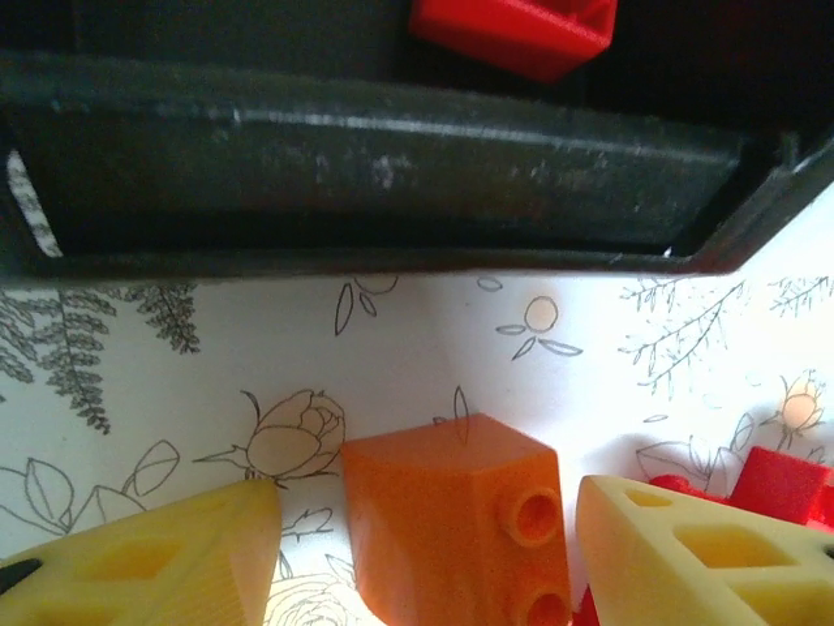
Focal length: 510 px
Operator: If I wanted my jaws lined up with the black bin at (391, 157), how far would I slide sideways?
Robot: Left by 5 millimeters.
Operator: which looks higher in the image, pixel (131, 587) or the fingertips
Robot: The fingertips.
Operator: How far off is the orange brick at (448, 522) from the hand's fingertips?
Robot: ~19 millimeters.
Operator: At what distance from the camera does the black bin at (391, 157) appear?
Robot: ~58 millimeters.
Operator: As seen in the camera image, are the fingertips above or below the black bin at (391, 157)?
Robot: Below.
